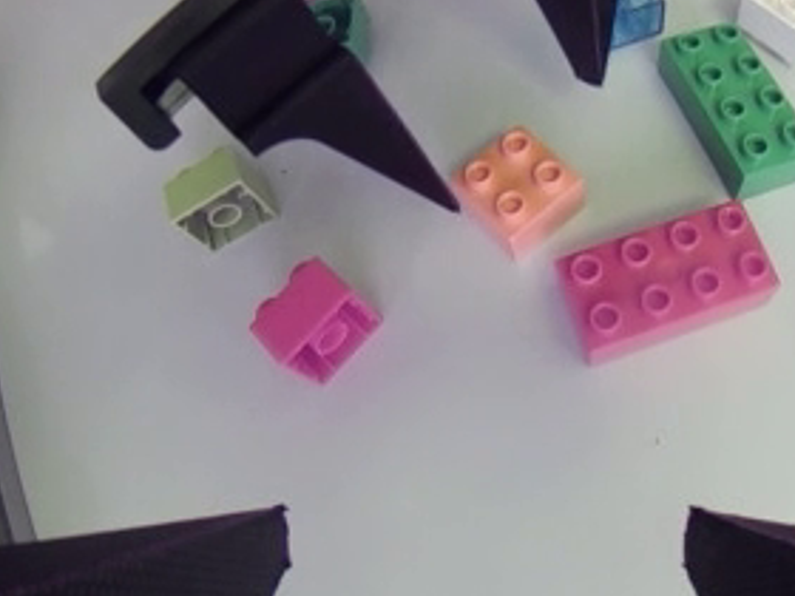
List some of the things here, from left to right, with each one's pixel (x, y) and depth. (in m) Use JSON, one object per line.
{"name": "light green toy brick", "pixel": [222, 197], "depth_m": 0.218}
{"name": "pink toy brick", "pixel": [313, 324], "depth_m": 0.187}
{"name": "pink toy brick", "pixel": [515, 185], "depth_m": 0.201}
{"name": "pink toy brick", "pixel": [651, 285], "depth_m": 0.187}

